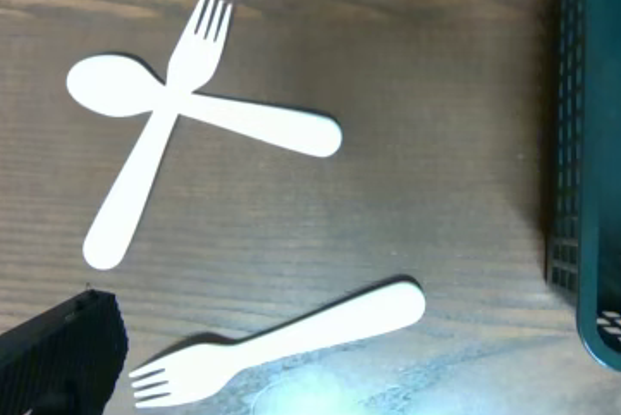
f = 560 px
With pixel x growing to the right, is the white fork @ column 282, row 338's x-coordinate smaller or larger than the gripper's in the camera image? Smaller
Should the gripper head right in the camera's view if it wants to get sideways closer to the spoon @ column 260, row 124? No
